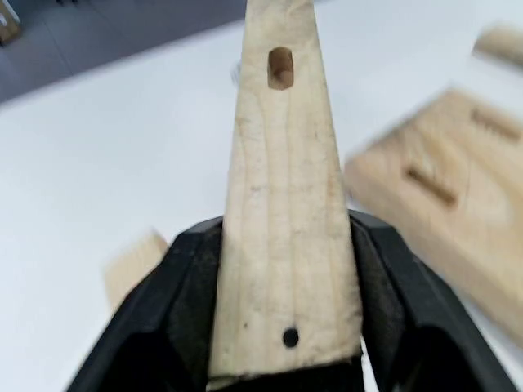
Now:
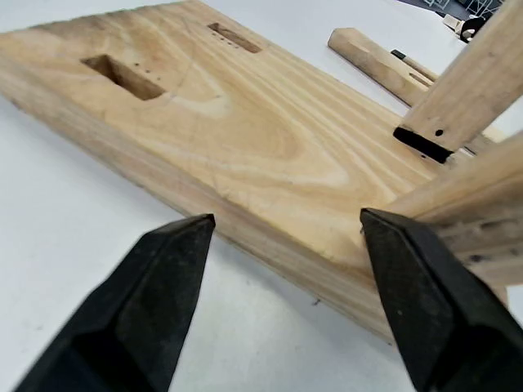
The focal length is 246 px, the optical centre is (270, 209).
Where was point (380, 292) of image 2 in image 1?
on the gripper
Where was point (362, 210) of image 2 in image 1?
out of view
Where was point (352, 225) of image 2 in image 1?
out of view
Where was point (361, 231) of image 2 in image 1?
out of view
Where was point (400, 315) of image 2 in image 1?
on the gripper
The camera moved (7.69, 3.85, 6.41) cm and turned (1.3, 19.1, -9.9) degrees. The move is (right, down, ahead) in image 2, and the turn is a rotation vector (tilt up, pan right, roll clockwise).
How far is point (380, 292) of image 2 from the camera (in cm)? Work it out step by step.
Same point in image 1: it moves with the camera, so can't triangulate
Depth by eye ~ 8.0 cm
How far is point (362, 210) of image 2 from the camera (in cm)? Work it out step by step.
Same point in image 1: out of view, so can't triangulate
Depth by eye ~ 9.0 cm
